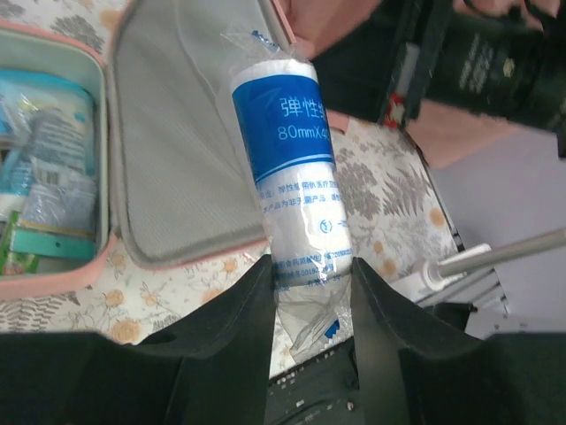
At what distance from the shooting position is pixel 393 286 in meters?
0.607

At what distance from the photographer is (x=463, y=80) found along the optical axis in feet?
0.702

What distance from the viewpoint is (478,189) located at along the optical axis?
2.433ft

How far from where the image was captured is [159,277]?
1.525ft

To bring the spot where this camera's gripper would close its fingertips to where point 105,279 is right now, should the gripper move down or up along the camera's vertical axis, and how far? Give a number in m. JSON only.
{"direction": "down", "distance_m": 0.054}

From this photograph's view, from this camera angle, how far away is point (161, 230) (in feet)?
1.133

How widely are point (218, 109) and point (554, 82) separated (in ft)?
0.778

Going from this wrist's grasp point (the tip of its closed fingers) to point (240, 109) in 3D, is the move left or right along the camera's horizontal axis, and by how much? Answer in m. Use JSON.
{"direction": "left", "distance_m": 0.027}

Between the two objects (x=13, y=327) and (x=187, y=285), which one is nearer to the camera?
(x=13, y=327)

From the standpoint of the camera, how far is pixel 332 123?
0.651 m

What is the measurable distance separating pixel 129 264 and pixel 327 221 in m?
0.380

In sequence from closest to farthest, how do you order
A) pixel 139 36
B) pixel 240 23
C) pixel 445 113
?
pixel 240 23, pixel 139 36, pixel 445 113

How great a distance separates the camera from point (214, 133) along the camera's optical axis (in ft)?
1.051

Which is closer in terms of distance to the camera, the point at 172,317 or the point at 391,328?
the point at 391,328

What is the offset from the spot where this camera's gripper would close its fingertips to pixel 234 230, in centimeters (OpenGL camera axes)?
(-5.0, 0.6, -15.6)

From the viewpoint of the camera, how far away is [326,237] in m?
0.130

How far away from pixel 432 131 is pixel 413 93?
50.6 centimetres

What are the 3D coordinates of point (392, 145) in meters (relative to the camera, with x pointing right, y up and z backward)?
(0.215, 0.131, -0.730)

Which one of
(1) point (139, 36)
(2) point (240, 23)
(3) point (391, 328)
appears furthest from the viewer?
(1) point (139, 36)

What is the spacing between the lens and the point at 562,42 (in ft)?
0.631

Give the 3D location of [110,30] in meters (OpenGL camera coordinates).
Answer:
(-0.232, 0.246, -0.539)

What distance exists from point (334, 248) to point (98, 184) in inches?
15.25

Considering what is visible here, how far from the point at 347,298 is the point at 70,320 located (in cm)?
37.7

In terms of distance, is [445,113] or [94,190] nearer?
[94,190]

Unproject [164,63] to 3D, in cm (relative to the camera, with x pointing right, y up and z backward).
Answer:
(-10.7, 13.6, -35.9)

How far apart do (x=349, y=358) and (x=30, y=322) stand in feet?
1.267

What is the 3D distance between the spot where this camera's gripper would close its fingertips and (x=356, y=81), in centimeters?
15.0
